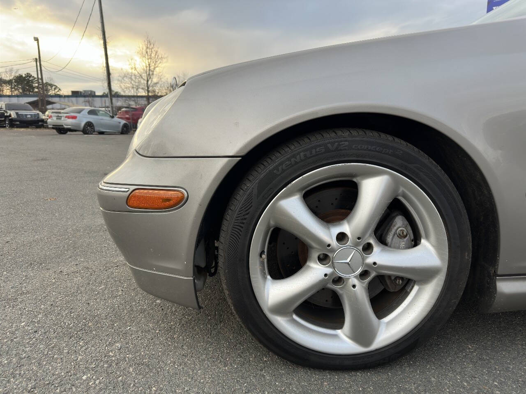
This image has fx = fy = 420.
Q1. Estimate, in the real 3D scene, the distance from the surface at <440, 218> to the brake caliper at <396, 241>.
A1. 12.4cm

Q2. How far back from the lens is the wheel center cap?
A2. 97.7cm

Q3. Any idea how far the wheel center cap at <347, 262> is from the black tire at <309, 162>?
A3. 24.7cm

Q4. Judge whether the black tire at <309, 162> lies more than 200cm away from the camera. Answer yes or no.
A4. no

